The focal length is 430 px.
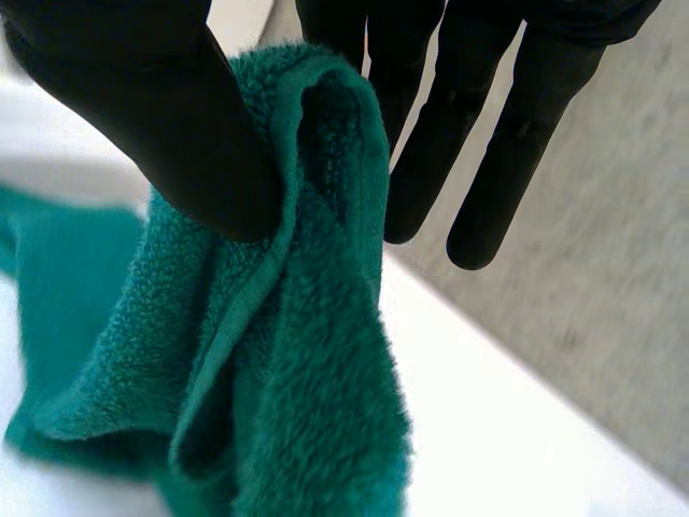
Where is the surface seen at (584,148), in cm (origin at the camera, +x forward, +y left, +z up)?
(56.1, -32.4, 14.2)

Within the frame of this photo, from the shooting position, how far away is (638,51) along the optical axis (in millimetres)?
515

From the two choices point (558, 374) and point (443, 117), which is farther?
point (558, 374)

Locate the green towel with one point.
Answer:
(290, 357)

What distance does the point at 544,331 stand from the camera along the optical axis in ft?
2.01

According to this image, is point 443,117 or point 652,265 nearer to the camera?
point 443,117

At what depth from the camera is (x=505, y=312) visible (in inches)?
25.23

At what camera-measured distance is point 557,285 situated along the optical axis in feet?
1.96

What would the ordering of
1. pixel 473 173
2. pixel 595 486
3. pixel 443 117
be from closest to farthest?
pixel 443 117 → pixel 595 486 → pixel 473 173

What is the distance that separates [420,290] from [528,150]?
535mm

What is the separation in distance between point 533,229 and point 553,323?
137mm

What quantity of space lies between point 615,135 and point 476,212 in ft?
1.74

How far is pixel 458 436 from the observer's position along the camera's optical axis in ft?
1.42

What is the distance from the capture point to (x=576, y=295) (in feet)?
1.91

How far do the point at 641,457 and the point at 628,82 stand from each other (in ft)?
1.59

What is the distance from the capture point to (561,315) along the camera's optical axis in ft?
1.96

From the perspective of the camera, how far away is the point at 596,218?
561mm

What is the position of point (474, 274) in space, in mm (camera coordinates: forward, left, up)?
(663, -209, -30)
